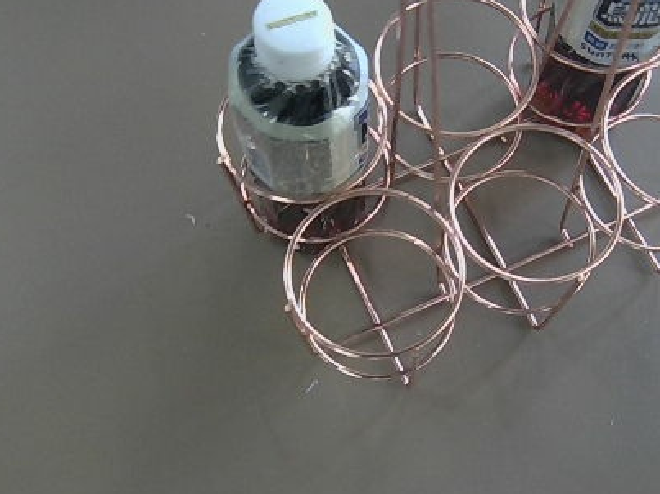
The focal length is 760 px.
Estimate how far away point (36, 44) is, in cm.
53.1
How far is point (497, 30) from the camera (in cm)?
53.5
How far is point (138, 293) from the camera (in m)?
0.478
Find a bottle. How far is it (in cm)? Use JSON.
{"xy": [297, 89], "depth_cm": 30.7}
